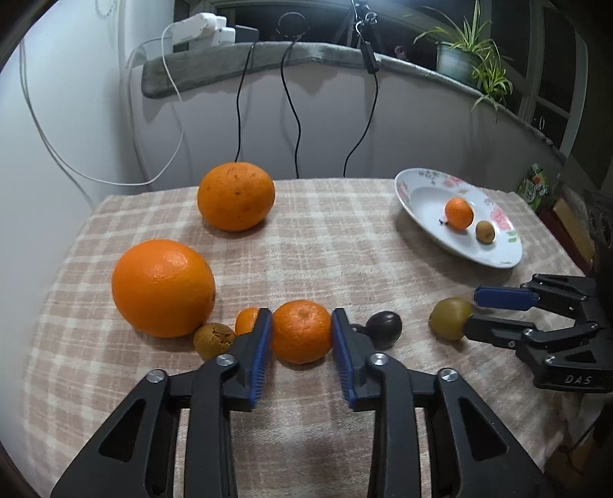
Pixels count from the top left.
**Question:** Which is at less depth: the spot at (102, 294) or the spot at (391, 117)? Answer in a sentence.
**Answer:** Of the spot at (391, 117) and the spot at (102, 294), the one nearer the lens is the spot at (102, 294).

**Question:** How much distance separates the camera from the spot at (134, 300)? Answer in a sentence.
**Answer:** Along the camera's viewing axis, the spot at (134, 300) is 10.5 cm out.

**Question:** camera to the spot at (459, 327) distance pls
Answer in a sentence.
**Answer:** The distance from the camera to the spot at (459, 327) comes out to 13.3 cm.

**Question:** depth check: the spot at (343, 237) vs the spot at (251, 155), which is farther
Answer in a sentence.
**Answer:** Given the spot at (343, 237) and the spot at (251, 155), the farther one from the lens is the spot at (251, 155).

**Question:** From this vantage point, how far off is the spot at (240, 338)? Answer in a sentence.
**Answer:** The depth at the spot at (240, 338) is 9.3 cm.

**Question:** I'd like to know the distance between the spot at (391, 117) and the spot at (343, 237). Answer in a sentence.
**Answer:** Between the spot at (391, 117) and the spot at (343, 237), the distance is 36.0 cm.

